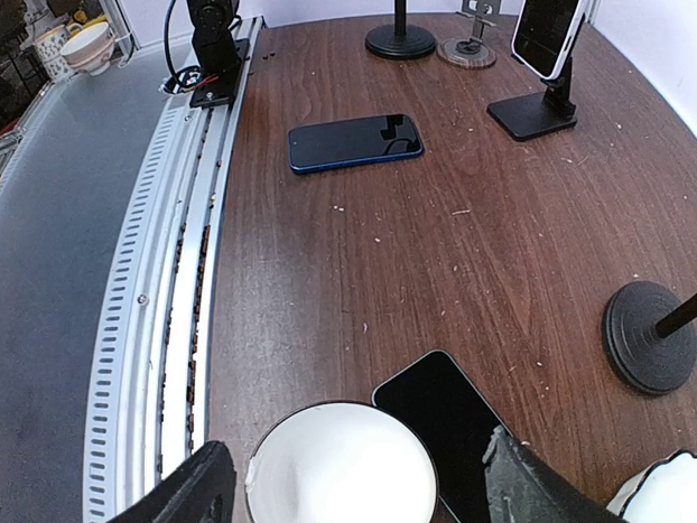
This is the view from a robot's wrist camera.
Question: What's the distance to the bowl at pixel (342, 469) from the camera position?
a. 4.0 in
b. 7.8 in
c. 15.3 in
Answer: b

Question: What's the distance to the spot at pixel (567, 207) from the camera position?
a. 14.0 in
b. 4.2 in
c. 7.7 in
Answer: a

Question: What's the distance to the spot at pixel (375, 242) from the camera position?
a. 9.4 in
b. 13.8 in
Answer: b

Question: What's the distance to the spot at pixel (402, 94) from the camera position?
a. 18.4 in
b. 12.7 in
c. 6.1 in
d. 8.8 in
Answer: a

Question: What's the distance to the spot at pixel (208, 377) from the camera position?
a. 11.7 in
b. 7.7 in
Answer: a

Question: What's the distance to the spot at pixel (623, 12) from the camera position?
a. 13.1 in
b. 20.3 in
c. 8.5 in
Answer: b

